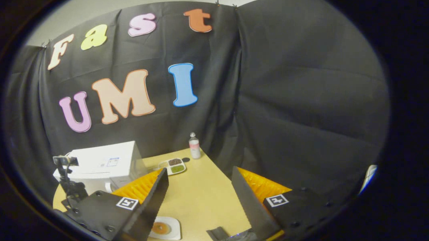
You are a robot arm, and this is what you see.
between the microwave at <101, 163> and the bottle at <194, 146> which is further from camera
bottle
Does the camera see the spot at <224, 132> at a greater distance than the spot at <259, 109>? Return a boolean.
true
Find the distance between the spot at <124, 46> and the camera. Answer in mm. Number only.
517
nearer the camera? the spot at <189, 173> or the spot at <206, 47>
spot at <189, 173>
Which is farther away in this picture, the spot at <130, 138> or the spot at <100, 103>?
spot at <130, 138>
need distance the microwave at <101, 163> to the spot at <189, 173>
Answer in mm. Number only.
457
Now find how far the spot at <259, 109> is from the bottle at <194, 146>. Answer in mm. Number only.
485
